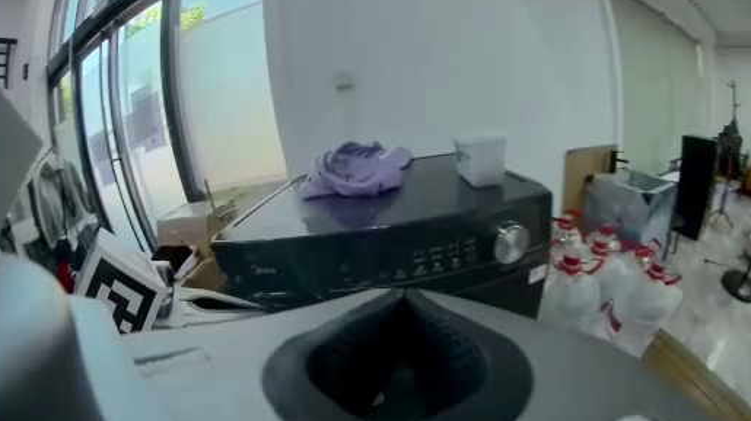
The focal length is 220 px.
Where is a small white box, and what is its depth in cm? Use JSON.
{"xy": [481, 152], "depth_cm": 35.2}
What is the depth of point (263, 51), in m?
1.124
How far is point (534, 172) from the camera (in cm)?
125.9
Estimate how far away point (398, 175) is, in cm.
46.2
